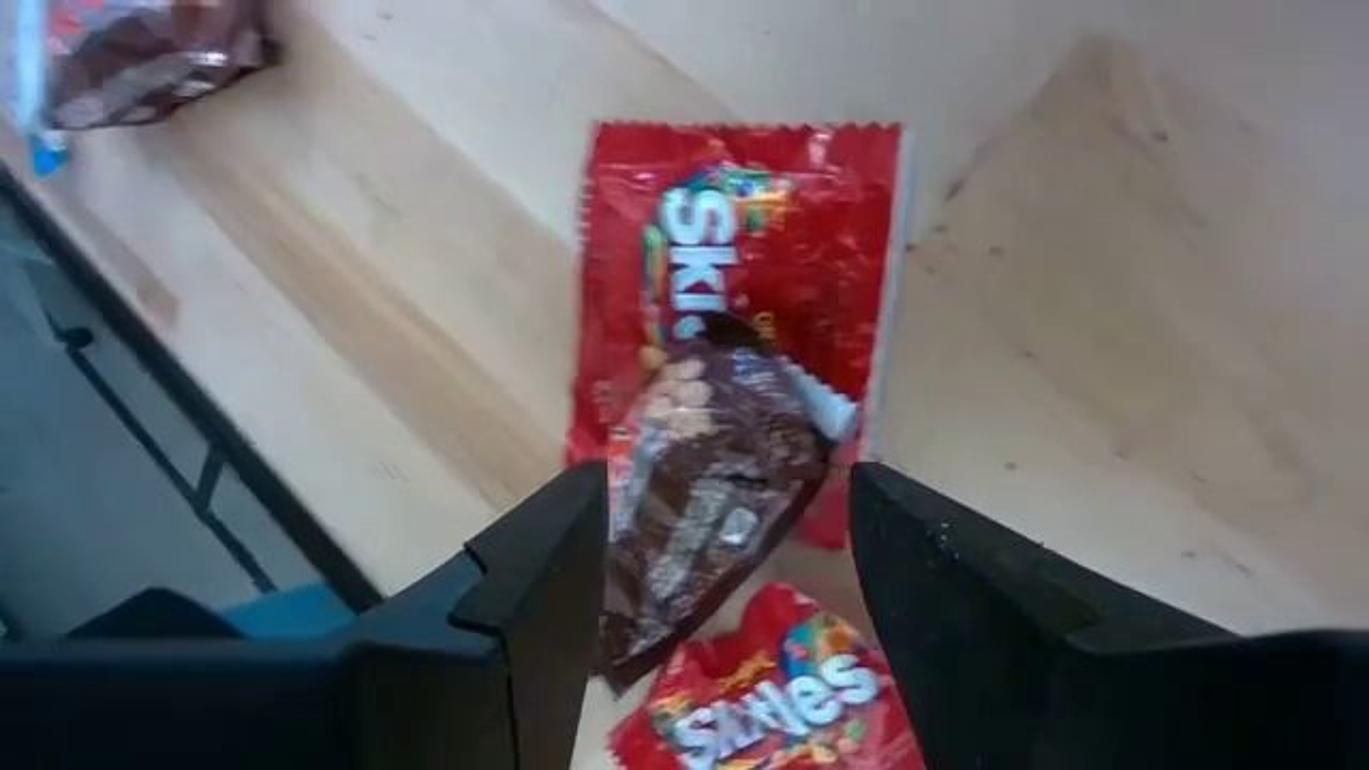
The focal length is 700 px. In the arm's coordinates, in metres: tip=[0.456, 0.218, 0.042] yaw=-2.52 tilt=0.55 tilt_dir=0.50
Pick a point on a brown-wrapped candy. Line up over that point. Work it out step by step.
Brown-wrapped candy: at (715, 490)
Spot straight below the gripper: (796, 457)
Error right in the picture ≈ -0.017 m
Error up in the picture ≈ -0.011 m
Picture right, in the arm's axes = (cos(yaw), sin(yaw)) = (cos(-2.52), sin(-2.52)) = (-0.813, -0.582)
Picture up, in the arm's axes = (-sin(yaw), cos(yaw)) = (0.582, -0.813)
Move = error right * picture right + error up * picture up = -0.017 * (-0.813, -0.582) + (-0.011) * (0.582, -0.813) = (0.007, 0.019) m
Goal = tip + move = (0.456, 0.218) + (0.007, 0.019) = (0.463, 0.237) m
Length of the move = sqrt(0.007^2 + 0.019^2) = 0.02025 m
Lined up before moving (within 0.02 m)? 0.02025 >= 0.02, so no
